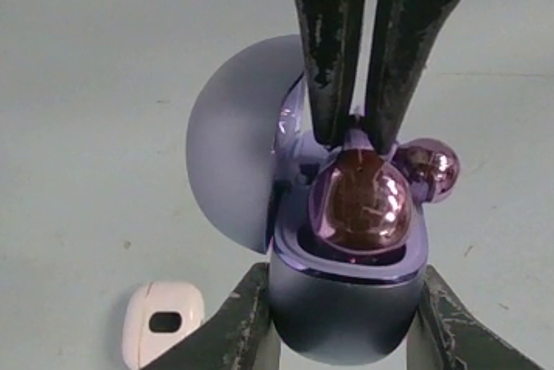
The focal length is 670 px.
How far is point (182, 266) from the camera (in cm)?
41.1
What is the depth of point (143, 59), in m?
0.48
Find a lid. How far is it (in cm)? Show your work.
Pixel: (231, 140)
Endpoints: (188, 126), (274, 143)
Apparent size = sqrt((274 - 188)^2 + (143 - 126)^2) = 88 px
Physical size: about 1.5 cm
Distance from the camera = focal length * physical size / apparent size = 670 * 1.5 / 88 = 11.4 cm
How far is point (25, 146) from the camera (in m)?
0.47
